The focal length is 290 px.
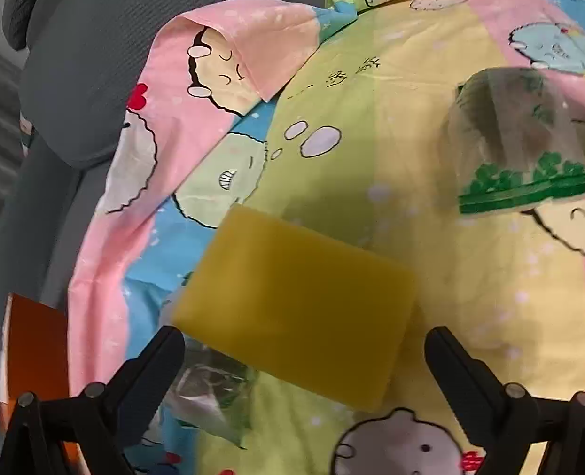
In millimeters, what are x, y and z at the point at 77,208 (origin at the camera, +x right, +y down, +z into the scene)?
(-536, -75, 568)

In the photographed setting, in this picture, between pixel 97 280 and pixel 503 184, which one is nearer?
pixel 503 184

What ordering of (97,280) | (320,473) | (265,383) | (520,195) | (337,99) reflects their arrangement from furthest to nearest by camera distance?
(97,280) > (337,99) > (265,383) > (320,473) > (520,195)

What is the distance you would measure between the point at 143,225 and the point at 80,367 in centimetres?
17.5

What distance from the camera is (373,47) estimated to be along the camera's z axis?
0.24 m

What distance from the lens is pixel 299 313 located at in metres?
0.11

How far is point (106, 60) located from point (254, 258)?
1.355 ft

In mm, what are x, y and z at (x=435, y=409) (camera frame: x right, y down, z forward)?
(65, 80, 104)

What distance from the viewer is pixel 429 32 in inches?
8.23

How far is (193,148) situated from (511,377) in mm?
321

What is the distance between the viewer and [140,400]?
68 millimetres

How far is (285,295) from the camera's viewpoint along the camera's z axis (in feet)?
0.38

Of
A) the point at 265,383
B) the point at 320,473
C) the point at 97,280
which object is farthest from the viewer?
the point at 97,280

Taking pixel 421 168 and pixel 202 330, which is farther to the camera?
pixel 421 168

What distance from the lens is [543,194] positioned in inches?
3.09

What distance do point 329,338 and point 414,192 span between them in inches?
3.89

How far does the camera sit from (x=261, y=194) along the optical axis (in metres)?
0.24

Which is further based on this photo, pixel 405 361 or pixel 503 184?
pixel 405 361

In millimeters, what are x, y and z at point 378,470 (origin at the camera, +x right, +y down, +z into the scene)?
(41, 115, 103)

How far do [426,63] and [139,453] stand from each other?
41.9 cm

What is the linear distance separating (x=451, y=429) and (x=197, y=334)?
123 millimetres

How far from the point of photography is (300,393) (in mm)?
144

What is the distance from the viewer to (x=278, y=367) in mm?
107
